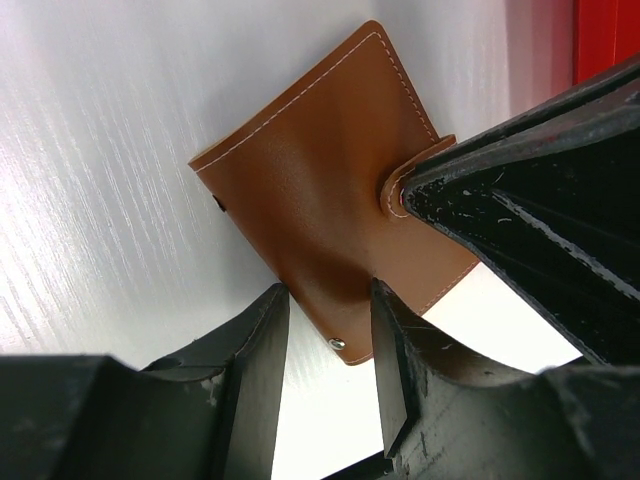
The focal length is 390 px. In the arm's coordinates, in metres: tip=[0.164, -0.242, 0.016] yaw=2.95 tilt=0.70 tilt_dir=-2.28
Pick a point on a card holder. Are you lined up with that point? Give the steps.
Card holder: at (320, 191)
Spot straight below the gripper: (327, 290)
Offset right in the picture ≈ -0.003 m
Offset up in the picture ≈ 0.039 m
Picture right, in the arm's axes = (cos(yaw), sin(yaw)) = (cos(2.95), sin(2.95)) = (-0.982, 0.190)
Picture up, in the arm's axes = (-sin(yaw), cos(yaw)) = (-0.190, -0.982)
Move = offset right * picture right + offset up * picture up = -0.003 * (-0.982, 0.190) + 0.039 * (-0.190, -0.982) = (-0.004, -0.039) m
New position = tip + move = (0.164, -0.242) + (-0.004, -0.039) = (0.160, -0.281) m
Distance to move = sqrt((-0.004)^2 + (-0.039)^2) = 0.039 m
Lined up (within 0.02 m)? 0.039 >= 0.02, so no
